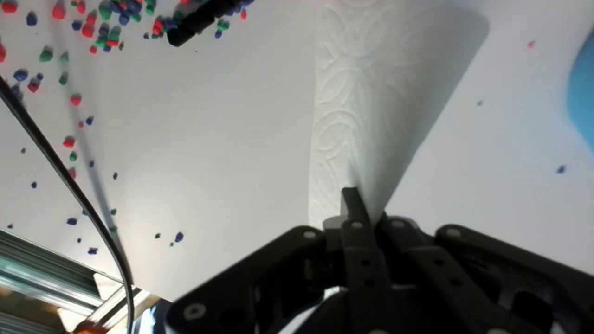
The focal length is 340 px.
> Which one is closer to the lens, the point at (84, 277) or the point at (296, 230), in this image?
point at (296, 230)
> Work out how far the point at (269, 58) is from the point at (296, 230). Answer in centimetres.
14.6
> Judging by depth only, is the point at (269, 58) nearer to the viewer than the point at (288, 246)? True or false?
False
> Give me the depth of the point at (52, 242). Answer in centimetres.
26.4
